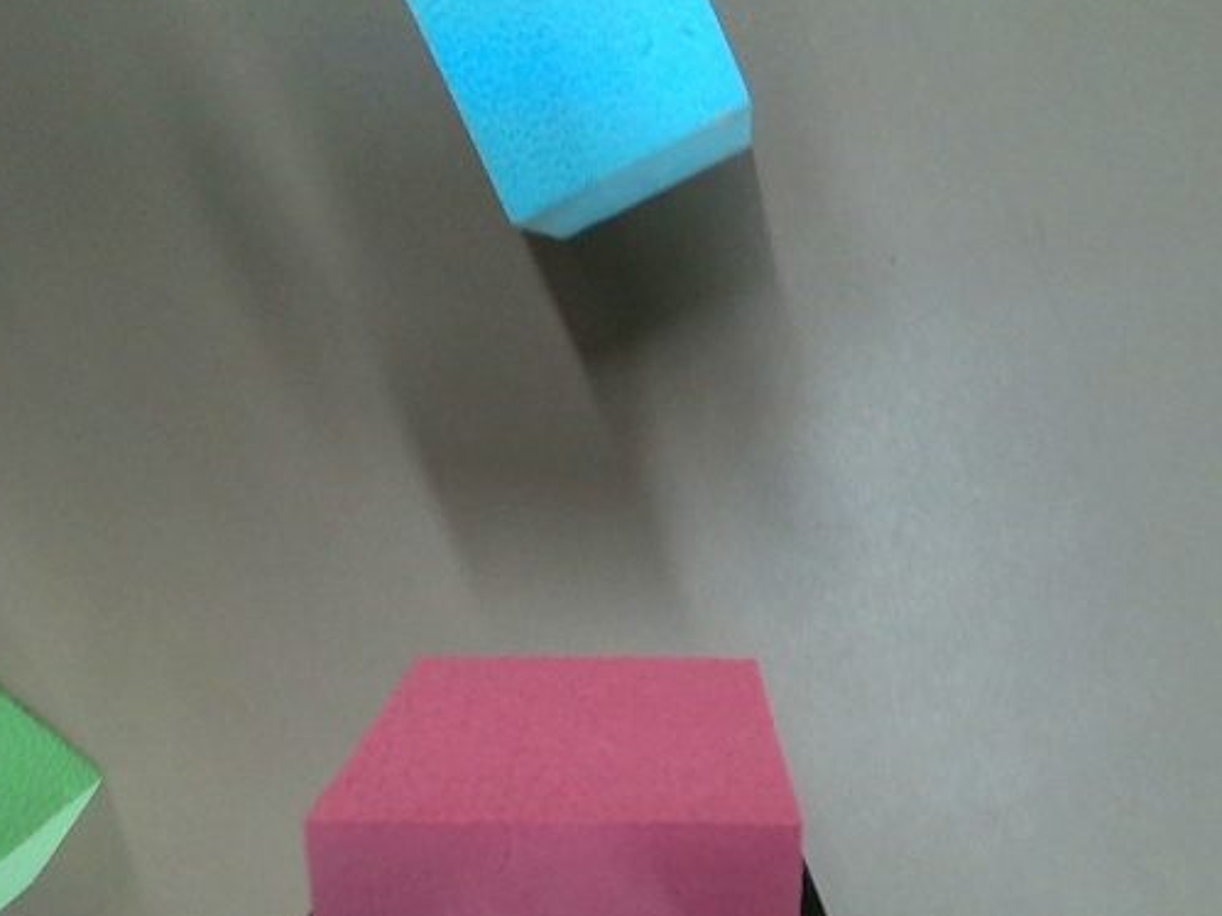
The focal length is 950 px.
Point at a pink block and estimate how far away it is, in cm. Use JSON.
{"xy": [552, 846], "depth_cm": 10.5}
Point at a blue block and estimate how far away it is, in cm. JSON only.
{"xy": [579, 45], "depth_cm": 20.1}
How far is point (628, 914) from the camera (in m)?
0.107
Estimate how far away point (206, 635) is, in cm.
31.1
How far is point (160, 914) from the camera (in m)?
0.341
